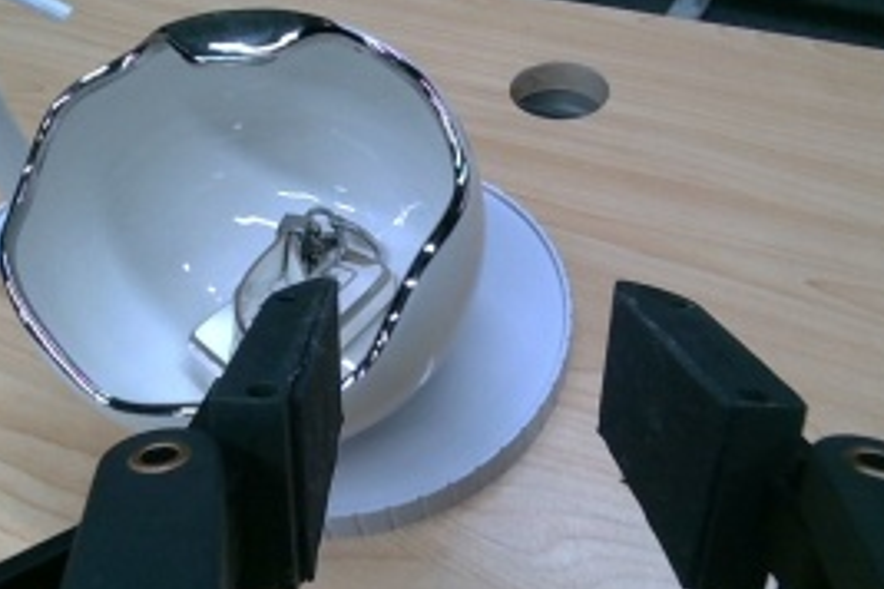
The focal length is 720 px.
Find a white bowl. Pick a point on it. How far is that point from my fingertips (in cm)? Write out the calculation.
Where the fingertips would meet: at (472, 356), depth ≈ 11.2 cm
White bowl: at (249, 160), depth ≈ 26.1 cm
Ahead = object depth - fingertip depth = 26.1 - 11.2 = 14.9 cm
Right of the fingertips ≈ -6.9 cm
Down from the fingertips ≈ -6.2 cm
Total distance = sqrt(ahead^2 + right^2 + down^2) = sqrt(14.9^2 + (-6.9)^2 + (-6.2)^2) = 17.6 cm
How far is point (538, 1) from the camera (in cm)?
42.0
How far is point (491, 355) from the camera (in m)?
0.25
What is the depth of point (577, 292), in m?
0.28
